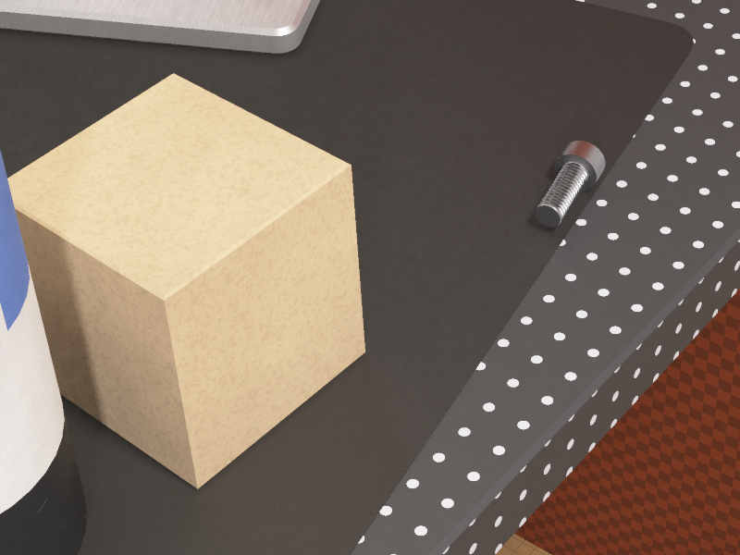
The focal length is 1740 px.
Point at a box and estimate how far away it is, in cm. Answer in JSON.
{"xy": [191, 273], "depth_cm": 46.6}
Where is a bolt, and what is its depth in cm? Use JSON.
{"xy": [570, 180], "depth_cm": 59.0}
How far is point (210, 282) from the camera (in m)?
0.472
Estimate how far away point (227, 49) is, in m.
0.679
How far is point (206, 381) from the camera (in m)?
0.490
